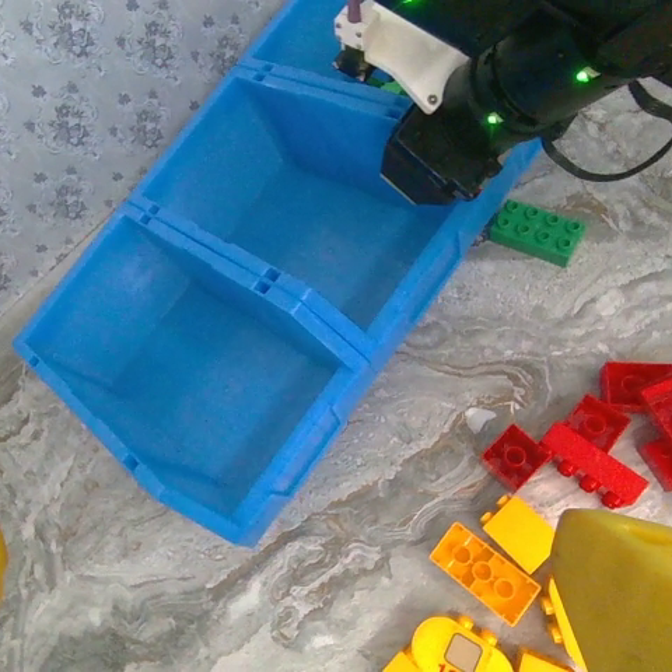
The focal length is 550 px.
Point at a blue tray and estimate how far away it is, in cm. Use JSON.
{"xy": [214, 336], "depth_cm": 50.4}
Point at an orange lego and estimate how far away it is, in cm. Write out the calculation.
Pixel: (507, 591)
Opposite edges: (470, 592), (500, 554)
Apparent size = sqrt((500 - 470)^2 + (592 - 554)^2) = 48 px
True size: about 3.2 cm
Distance from the camera = focal length * true size / apparent size = 550 * 3.2 / 48 = 36.7 cm
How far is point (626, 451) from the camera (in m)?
0.38
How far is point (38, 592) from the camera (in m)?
0.48
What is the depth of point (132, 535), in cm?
47.3
